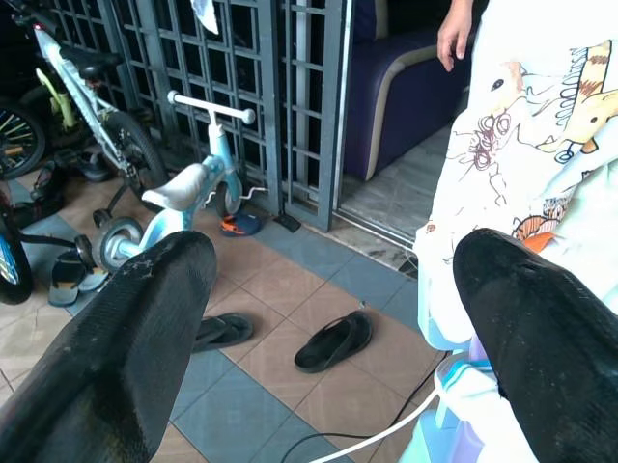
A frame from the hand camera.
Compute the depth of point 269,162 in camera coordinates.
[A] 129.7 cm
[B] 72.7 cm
A
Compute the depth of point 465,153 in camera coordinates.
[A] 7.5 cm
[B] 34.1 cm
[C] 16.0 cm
B
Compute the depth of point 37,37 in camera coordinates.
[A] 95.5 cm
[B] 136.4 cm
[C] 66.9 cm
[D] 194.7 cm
B
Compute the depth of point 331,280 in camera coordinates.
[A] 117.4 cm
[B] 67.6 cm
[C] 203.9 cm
A
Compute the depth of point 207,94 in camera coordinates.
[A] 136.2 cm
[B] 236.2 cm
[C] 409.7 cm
A
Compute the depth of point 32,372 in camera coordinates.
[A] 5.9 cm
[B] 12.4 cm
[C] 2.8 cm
A
